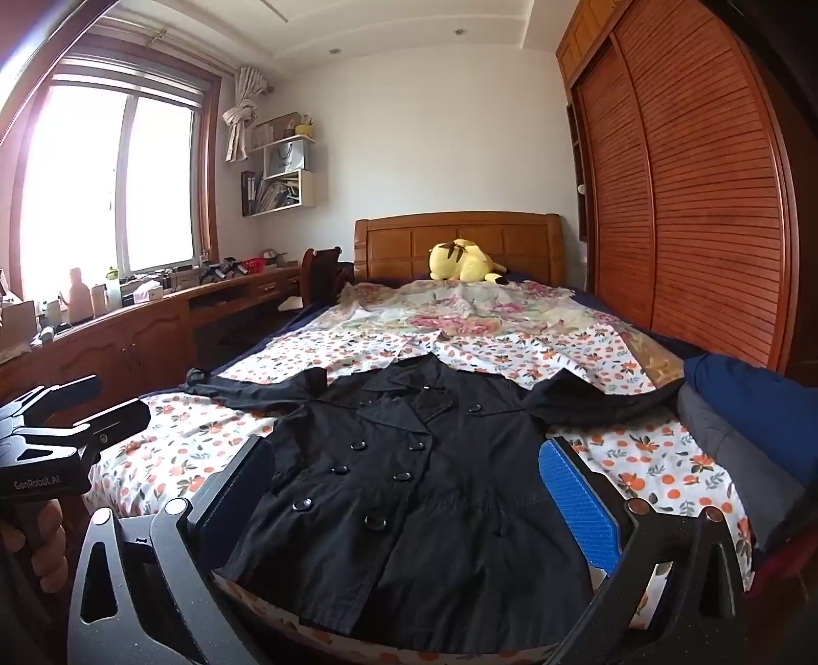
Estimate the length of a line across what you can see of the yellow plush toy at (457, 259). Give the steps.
True size ≈ 35.9 cm
Endpoints: (429, 259), (492, 261)
Size in the image = √((492 − 429)² + (261 − 259)²) = 63 px
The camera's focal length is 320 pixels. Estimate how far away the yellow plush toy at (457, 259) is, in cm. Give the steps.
Depth = focal length × true size / size in the image = 320 × 35.9 / 63 = 182.3 cm
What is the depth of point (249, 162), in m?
1.911
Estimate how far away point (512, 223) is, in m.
1.869
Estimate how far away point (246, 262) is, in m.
1.842
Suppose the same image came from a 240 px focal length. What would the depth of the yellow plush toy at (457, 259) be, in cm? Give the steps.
Depth = focal length × true size / size in the image = 240 × 35.9 / 63 = 136.8 cm
